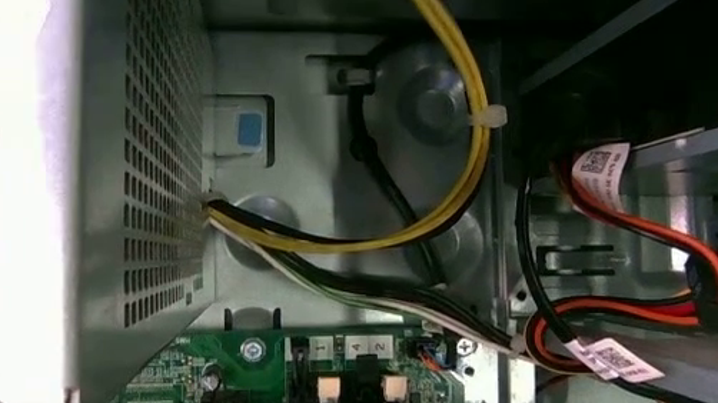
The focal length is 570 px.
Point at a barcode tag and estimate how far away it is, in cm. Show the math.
Pixel: (598, 170)
Edge pixels: (596, 199), (602, 145)
Apparent span = sqrt((602 - 596)**2 + (199 - 145)**2) = 54 px
True span ~ 1.4 cm
Distance from the camera = focal length * true span / apparent span = 570 * 1.4 / 54 = 14.8 cm
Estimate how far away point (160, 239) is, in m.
0.10
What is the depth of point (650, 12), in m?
0.14
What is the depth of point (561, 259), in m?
0.20
